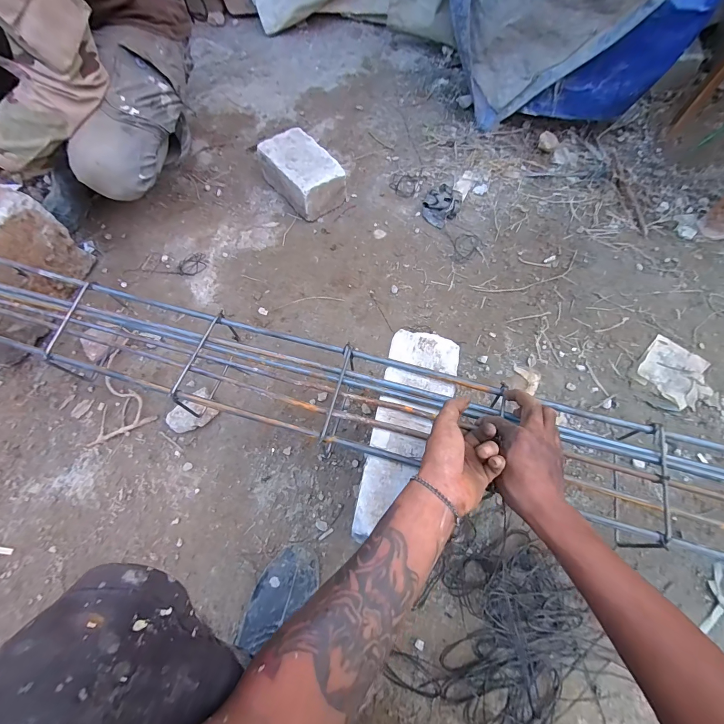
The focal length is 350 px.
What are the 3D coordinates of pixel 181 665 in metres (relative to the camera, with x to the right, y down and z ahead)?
(-0.112, 0.188, 0.219)

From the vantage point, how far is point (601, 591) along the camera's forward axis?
11.31 inches

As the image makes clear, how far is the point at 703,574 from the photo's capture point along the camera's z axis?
555mm

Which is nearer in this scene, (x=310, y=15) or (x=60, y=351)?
(x=60, y=351)

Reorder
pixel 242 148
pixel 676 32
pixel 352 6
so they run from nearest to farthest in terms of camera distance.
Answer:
pixel 676 32, pixel 242 148, pixel 352 6

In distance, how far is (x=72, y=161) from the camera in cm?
70.8

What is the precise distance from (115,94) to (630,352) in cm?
114.5

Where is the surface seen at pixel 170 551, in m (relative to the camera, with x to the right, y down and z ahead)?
(-0.320, 0.317, 0.591)

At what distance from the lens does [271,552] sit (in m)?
0.576

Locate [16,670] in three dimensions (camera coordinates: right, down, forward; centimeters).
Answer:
(-17.5, 15.7, 18.0)

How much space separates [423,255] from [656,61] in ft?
2.300

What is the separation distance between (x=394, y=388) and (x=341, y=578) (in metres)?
0.239

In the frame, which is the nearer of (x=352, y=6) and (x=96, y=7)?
(x=96, y=7)

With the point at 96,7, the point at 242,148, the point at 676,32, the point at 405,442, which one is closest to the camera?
the point at 405,442

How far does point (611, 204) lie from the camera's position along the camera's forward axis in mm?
901

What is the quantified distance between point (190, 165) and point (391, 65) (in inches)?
29.29

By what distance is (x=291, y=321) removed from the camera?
0.777m

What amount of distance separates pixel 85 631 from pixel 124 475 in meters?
0.543

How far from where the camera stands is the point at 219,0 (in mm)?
1282

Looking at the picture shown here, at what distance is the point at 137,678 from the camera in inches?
7.59

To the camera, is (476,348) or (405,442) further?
(476,348)

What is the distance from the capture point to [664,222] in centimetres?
87.6

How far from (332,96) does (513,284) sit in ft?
2.819
